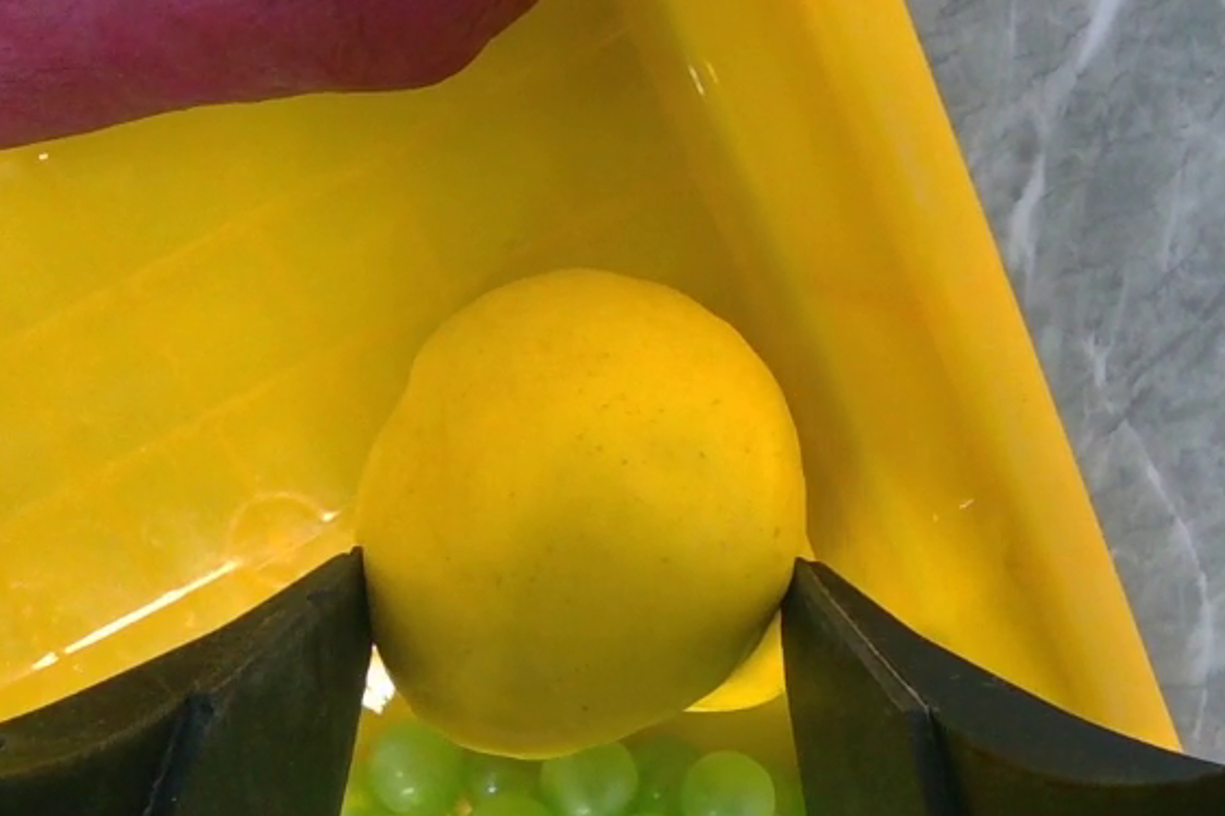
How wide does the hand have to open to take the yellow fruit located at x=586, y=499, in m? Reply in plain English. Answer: The breadth of the yellow fruit located at x=586, y=499 is about 0.061 metres.
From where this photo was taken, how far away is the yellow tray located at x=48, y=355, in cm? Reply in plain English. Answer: Along the camera's viewing axis, the yellow tray located at x=48, y=355 is 17.1 centimetres out.
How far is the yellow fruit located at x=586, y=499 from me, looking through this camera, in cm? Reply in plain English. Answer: The estimated depth of the yellow fruit located at x=586, y=499 from the camera is 11.5 centimetres.
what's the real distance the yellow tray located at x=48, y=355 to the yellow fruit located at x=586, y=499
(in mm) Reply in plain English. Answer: The yellow tray located at x=48, y=355 and the yellow fruit located at x=586, y=499 are 117 millimetres apart.
